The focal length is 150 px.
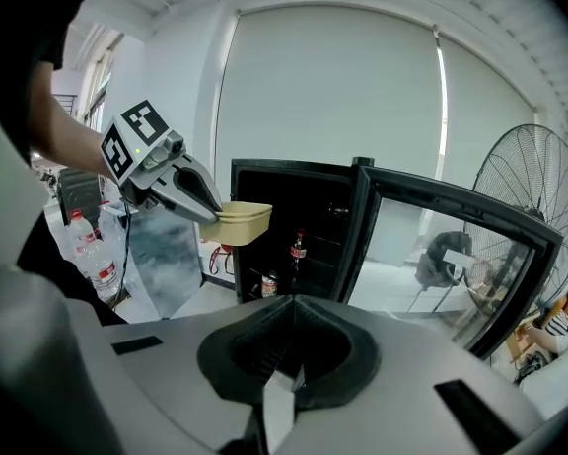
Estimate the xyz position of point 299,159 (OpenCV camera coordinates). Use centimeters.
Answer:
(10.8, -49.9, 102.4)

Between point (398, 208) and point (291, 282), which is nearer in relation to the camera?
point (398, 208)

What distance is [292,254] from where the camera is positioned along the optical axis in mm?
549

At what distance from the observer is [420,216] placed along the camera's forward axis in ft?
0.60

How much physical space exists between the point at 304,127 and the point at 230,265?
1.18 metres

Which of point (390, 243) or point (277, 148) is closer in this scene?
point (390, 243)

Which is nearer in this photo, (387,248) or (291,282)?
(387,248)

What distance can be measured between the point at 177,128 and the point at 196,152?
0.26m

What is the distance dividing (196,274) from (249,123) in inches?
51.98

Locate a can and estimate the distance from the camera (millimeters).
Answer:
(268, 285), 551 millimeters

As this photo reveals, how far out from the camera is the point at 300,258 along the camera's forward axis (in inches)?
21.65

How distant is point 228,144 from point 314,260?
1108 mm

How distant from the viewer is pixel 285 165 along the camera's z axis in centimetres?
33.4

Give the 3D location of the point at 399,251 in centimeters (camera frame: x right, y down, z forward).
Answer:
(20.1, 4.3, 21.5)

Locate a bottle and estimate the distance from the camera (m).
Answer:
[298,248], 0.536 m

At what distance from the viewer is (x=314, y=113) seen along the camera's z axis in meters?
0.89

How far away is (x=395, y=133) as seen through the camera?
78.9cm

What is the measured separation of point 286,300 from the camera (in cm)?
9.8

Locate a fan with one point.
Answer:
(535, 203)

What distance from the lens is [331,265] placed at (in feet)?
2.00
